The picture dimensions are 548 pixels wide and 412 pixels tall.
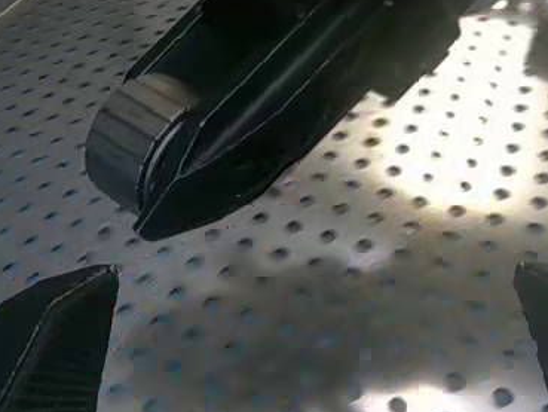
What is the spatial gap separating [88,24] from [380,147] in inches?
8.44

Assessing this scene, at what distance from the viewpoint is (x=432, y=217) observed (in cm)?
24.6

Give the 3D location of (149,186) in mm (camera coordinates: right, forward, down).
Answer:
(-30, 143, -5)

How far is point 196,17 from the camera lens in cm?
16.5

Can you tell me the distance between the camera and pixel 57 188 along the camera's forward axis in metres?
0.277

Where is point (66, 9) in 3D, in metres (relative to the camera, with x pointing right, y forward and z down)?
(-0.139, 0.393, -0.131)

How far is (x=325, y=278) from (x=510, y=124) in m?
0.124

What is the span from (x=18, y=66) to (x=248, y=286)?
221mm

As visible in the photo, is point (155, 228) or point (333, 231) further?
point (333, 231)

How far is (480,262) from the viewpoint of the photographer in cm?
22.9

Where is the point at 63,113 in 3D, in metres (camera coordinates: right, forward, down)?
(-0.113, 0.315, -0.050)

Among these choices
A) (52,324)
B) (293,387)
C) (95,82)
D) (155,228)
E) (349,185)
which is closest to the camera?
(52,324)

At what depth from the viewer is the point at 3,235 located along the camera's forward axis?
260 millimetres

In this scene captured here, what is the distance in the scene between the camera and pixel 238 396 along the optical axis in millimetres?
198

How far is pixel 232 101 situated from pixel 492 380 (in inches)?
5.09

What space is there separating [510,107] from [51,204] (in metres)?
0.223

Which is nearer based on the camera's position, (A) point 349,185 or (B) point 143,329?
(B) point 143,329

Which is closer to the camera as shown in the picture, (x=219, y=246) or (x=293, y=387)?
(x=293, y=387)

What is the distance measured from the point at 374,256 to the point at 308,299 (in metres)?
0.033

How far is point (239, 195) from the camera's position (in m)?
0.142

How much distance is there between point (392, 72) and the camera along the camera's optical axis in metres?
0.154

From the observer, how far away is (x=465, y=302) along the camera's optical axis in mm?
217

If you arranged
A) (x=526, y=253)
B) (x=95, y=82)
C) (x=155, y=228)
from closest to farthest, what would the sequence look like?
(x=155, y=228) < (x=526, y=253) < (x=95, y=82)
